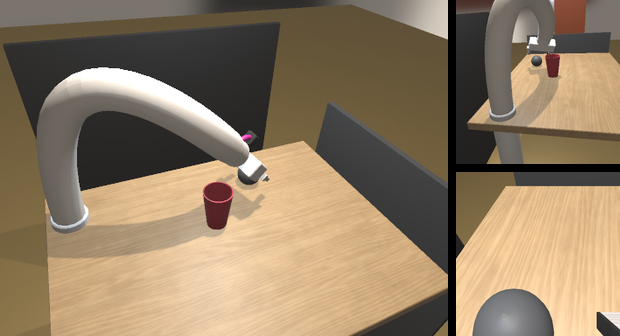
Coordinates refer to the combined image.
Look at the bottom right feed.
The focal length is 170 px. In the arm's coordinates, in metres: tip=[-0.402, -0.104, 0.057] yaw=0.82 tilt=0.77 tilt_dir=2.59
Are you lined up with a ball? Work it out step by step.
Ball: pixel (513, 320)
Spot straight below the gripper: (521, 323)
Offset right in the picture ≈ -0.005 m
Offset up in the picture ≈ 0.002 m
Picture right, in the arm's axes = (cos(yaw), sin(yaw)) = (cos(0.82), sin(0.82)) = (0.682, 0.731)
Picture up, in the arm's axes = (-sin(yaw), cos(yaw)) = (-0.731, 0.682)
Move = offset right * picture right + offset up * picture up = -0.005 * (0.682, 0.731) + 0.002 * (-0.731, 0.682) = (-0.005, -0.002) m
Target = tip + move = (-0.402, -0.104) + (-0.005, -0.002) = (-0.407, -0.106) m
Length of the move = sqrt((-0.005)^2 + (-0.002)^2) = 0.005 m
Lined up (within 0.02 m)? 0.005 < 0.02, so yes
